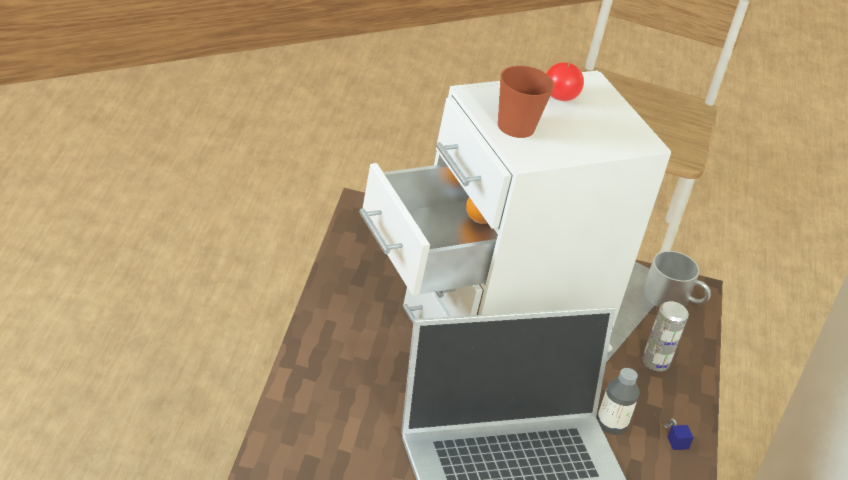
depth from camera for the spot at pixel <441, 380>
Report lengths in m. A rough figure will do. Use a full sentence.
The estimated depth of the spot at pixel <441, 380> from the camera is 2.4 meters.

Give the depth of the laptop at <509, 396> relative to the camera. Report lengths in m. A rough figure will do. Use a full sentence.
Seen from the camera, the laptop at <509, 396> lies at a depth of 2.5 meters.

For the log: distance between the bottle at <619, 402> and the can at <665, 336>? Report lengths in m. A rough figure will do. Use a full sentence.
Taking depth into account, the bottle at <619, 402> and the can at <665, 336> are 0.2 meters apart.

Give an estimate of the distance between the block at <680, 437> and the laptop at <509, 396>. Report lengths in m. A rough figure will do. Use a full sentence.
distance from the block at <680, 437> to the laptop at <509, 396> is roughly 0.3 meters

